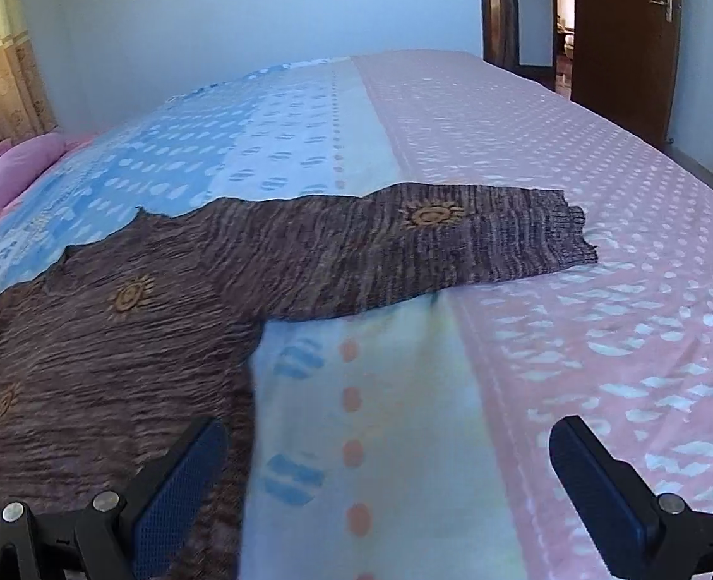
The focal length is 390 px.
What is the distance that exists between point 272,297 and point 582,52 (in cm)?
298.5

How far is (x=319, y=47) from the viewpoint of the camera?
186.7cm

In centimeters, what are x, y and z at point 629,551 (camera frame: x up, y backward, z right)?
(-5.3, -5.0, 5.4)

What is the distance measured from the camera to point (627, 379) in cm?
15.7

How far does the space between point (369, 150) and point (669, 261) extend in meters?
0.343

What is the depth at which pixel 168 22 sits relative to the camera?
1638 millimetres

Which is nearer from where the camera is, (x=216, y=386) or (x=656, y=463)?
(x=656, y=463)

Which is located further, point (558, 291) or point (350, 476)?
point (558, 291)

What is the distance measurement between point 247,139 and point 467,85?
0.414 m

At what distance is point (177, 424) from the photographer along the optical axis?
19.2 cm

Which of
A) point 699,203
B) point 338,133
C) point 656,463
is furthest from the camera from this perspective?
point 338,133

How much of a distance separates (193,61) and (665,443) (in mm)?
2455

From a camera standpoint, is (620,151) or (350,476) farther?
(620,151)

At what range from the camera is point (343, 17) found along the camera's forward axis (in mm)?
1771

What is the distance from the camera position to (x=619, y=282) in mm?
206

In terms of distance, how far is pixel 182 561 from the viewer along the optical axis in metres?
0.128

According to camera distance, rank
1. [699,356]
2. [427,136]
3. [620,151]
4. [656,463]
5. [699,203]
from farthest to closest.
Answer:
[427,136]
[620,151]
[699,203]
[699,356]
[656,463]

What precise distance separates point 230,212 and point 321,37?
200.8cm

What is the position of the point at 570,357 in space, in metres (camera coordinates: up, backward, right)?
(-0.035, -0.177, 0.110)

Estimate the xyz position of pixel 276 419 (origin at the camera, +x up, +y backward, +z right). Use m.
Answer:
(-0.066, -0.190, -0.042)

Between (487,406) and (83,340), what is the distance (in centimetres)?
31.2

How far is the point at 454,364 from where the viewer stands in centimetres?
19.3

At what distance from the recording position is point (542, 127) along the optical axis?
425 mm
